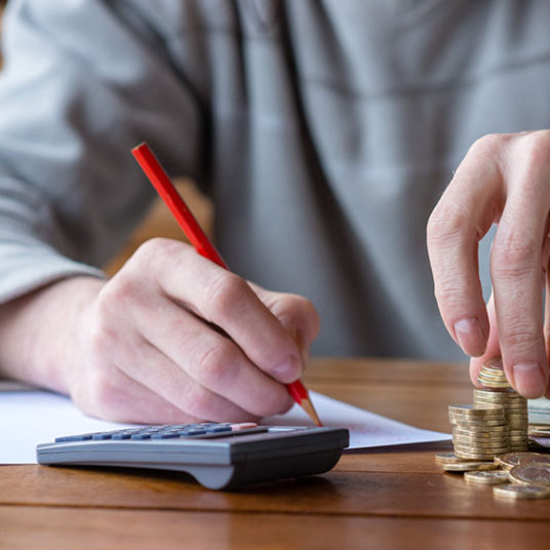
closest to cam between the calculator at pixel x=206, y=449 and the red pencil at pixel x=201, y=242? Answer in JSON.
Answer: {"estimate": "calculator"}
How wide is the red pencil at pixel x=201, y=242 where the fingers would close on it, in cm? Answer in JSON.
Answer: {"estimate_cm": 0.7}
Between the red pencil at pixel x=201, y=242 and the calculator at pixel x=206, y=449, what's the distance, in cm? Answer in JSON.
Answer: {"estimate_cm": 16.4}
